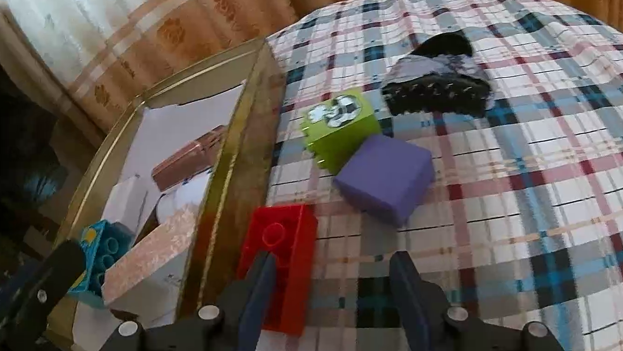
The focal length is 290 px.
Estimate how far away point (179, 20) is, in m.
0.55
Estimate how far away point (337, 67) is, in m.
0.25
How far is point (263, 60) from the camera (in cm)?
21.9
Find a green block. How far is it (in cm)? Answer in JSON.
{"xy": [336, 127], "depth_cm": 15.3}
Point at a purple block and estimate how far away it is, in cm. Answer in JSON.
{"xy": [385, 179], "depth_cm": 13.4}
